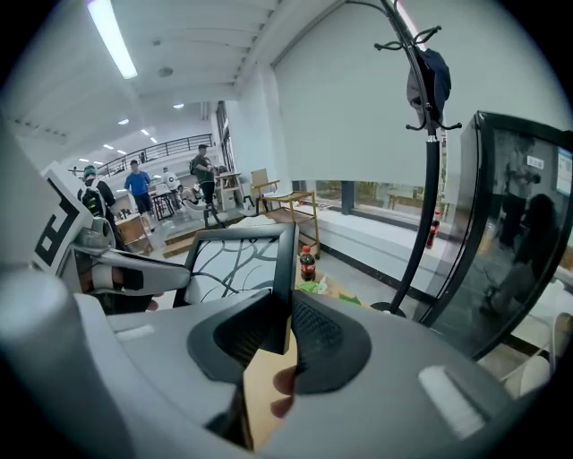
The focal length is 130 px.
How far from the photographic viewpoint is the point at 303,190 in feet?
6.267

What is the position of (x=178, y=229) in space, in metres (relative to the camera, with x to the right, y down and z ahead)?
(-1.992, 0.092, 2.186)

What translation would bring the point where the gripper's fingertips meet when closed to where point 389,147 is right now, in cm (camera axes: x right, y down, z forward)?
(72.9, -57.9, 61.5)

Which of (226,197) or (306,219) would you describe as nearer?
(306,219)

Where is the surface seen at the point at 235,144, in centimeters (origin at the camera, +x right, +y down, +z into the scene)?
(-111.5, -182.3, 277.5)

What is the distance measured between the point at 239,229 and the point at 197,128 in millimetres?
6023

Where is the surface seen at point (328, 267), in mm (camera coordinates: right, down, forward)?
(398, 396, 1178)

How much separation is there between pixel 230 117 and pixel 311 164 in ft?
8.692

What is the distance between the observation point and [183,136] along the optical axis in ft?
12.315

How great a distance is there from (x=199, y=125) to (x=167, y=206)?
3220 millimetres

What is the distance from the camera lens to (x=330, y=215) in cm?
133.4

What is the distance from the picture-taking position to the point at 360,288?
0.904m

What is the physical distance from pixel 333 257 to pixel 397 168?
940mm

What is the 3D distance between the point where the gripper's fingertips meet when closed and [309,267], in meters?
0.397

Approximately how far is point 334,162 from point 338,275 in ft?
3.324

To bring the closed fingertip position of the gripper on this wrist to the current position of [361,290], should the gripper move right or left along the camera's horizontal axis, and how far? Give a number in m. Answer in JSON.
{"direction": "right", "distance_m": 0.580}

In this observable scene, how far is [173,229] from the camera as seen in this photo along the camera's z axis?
7.258ft

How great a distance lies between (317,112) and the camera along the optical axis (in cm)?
107.4

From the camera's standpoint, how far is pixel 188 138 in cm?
389.0

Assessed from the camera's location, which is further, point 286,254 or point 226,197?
point 226,197

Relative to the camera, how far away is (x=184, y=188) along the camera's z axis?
10.777 ft

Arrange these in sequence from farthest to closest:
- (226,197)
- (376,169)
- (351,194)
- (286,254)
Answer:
(226,197) → (351,194) → (376,169) → (286,254)

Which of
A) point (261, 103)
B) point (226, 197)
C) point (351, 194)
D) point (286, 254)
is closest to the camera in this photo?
point (286, 254)

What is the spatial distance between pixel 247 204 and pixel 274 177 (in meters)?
0.522

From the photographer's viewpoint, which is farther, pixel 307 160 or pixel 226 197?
pixel 226 197

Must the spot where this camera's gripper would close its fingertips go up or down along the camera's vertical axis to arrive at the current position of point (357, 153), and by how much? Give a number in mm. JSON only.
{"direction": "up", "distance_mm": 619}

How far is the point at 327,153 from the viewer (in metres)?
1.191
